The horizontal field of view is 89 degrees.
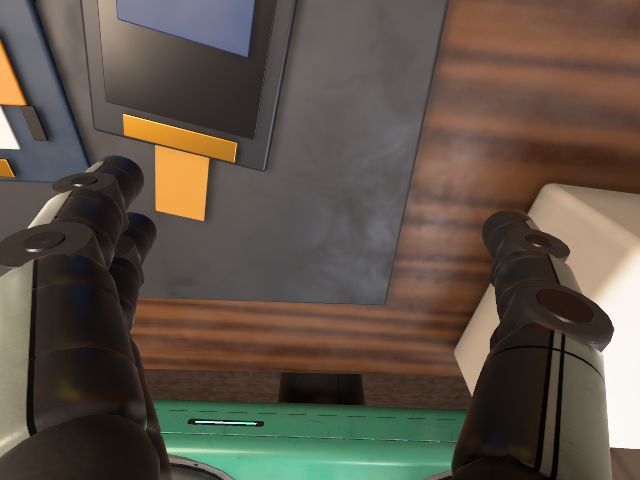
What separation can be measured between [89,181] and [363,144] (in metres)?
0.254

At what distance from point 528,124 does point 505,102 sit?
0.035 metres

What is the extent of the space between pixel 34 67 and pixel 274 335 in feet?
1.269

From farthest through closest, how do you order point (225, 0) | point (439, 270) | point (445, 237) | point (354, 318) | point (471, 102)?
1. point (354, 318)
2. point (439, 270)
3. point (445, 237)
4. point (471, 102)
5. point (225, 0)

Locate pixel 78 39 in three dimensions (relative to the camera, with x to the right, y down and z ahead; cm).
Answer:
(-19.7, -16.3, 26.4)

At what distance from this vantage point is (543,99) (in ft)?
0.987

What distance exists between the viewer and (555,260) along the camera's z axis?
9.6cm

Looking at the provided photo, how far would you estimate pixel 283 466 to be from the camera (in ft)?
1.400

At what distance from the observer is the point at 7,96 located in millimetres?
274

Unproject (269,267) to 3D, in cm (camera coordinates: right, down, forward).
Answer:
(-6.1, 3.3, 39.0)

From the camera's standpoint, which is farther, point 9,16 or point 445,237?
point 445,237

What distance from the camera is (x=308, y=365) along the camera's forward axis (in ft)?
1.670

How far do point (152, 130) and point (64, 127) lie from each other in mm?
81

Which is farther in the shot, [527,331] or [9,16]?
[9,16]

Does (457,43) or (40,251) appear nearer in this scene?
(40,251)

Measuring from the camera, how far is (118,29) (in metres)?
0.252

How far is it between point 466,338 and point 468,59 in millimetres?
347

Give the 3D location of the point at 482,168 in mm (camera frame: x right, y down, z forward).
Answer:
(169, -74, 337)

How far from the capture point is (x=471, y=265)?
15.93 inches

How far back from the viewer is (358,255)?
0.381 metres

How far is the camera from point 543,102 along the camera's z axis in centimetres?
30.2

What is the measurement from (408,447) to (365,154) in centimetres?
38.7

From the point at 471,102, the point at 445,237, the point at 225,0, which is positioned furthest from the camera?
the point at 445,237
